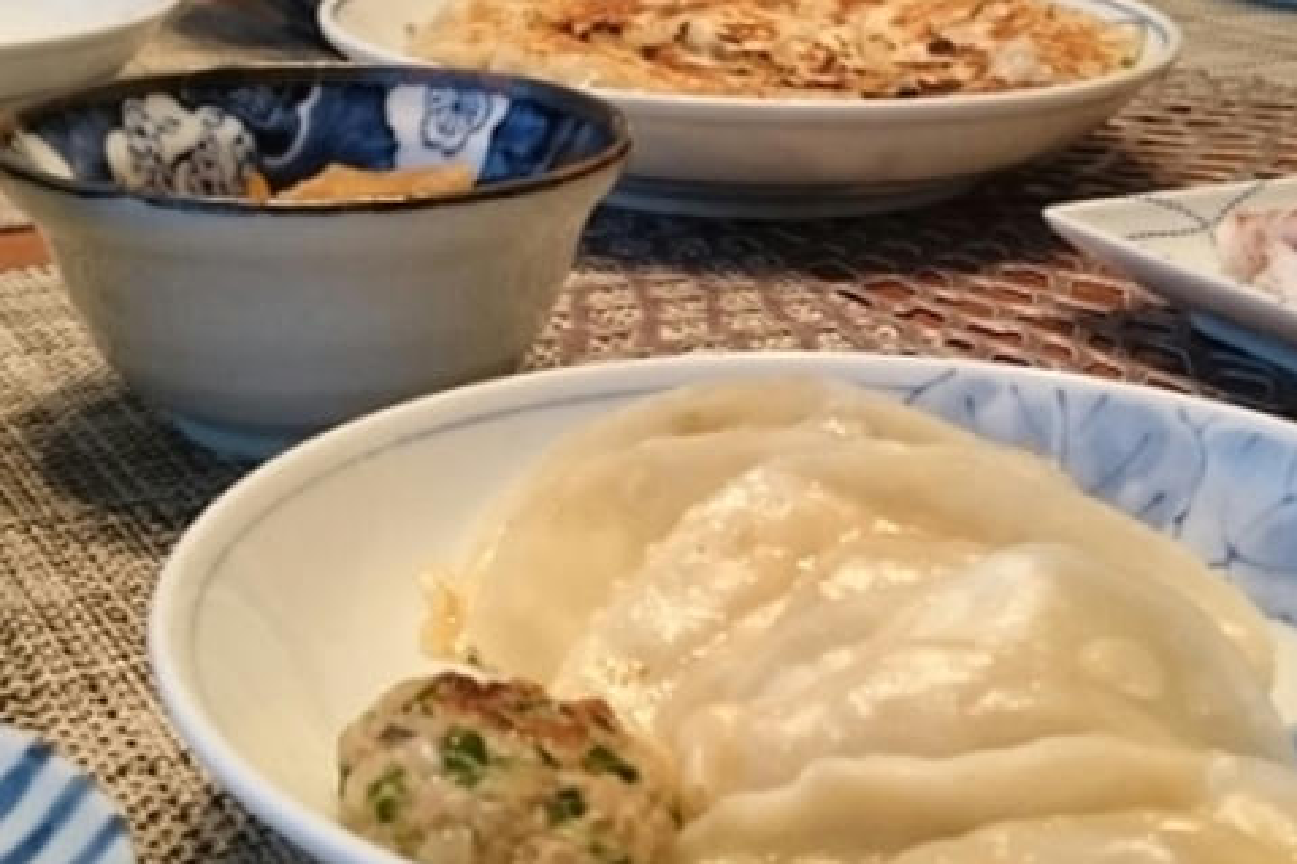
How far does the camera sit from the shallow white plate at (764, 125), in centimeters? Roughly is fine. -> 90
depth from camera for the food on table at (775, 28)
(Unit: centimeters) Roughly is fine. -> 97
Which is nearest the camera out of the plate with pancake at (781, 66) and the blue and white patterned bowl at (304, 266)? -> blue and white patterned bowl
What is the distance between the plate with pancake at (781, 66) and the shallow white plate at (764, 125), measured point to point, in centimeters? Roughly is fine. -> 6
